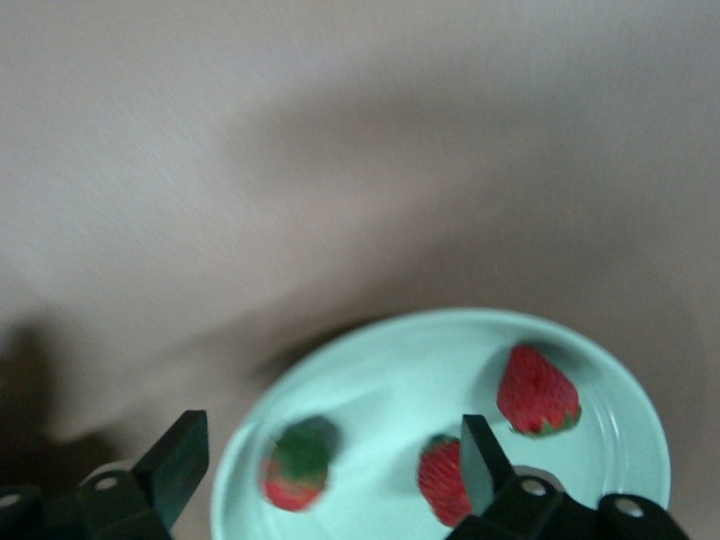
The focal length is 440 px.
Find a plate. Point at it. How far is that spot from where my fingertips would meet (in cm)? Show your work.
Where the fingertips would meet: at (336, 439), depth ≈ 16.4 cm
Plate: at (394, 376), depth ≈ 19.2 cm
Forward = object depth - fingertip depth = 19.2 - 16.4 = 2.8 cm
Right of the fingertips ≈ 2.4 cm
Down from the fingertips ≈ -1.8 cm
Straight-line distance = √(forward² + right² + down²) = √(2.8² + 2.4² + (-1.8)²) = 4.1 cm
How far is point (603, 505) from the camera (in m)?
0.10
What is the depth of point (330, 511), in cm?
21.0
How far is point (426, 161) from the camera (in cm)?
17.1
